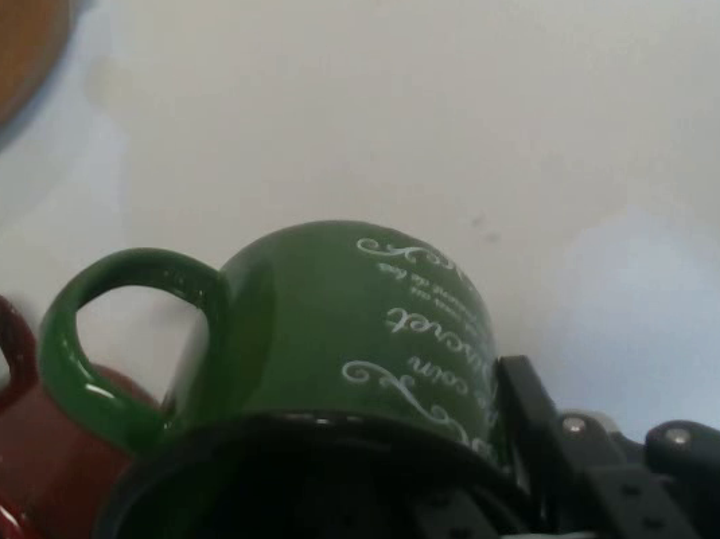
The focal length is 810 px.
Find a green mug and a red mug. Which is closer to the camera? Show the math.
Green mug: at (337, 316), depth ≈ 14.3 cm
Red mug: at (14, 480), depth ≈ 21.5 cm
Comparison: 14.3 < 21.5
Closer: green mug
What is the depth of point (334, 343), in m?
0.137
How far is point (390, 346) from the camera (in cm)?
13.8
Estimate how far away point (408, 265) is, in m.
0.162
